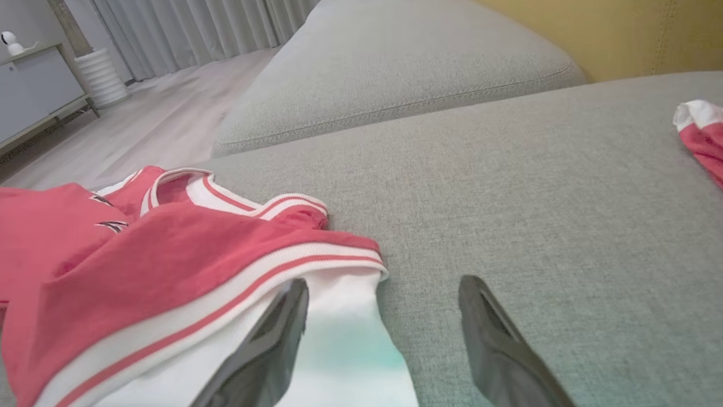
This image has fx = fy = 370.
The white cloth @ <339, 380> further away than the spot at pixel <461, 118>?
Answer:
no
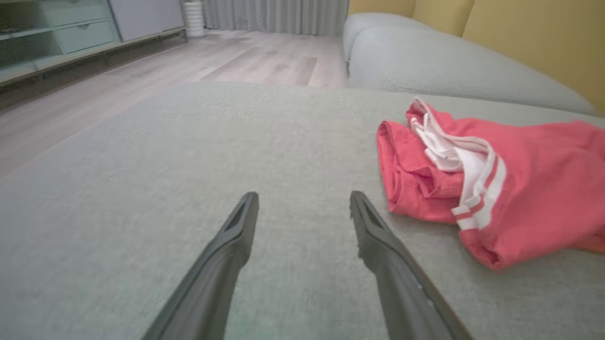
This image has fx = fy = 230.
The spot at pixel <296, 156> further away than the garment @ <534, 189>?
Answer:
yes
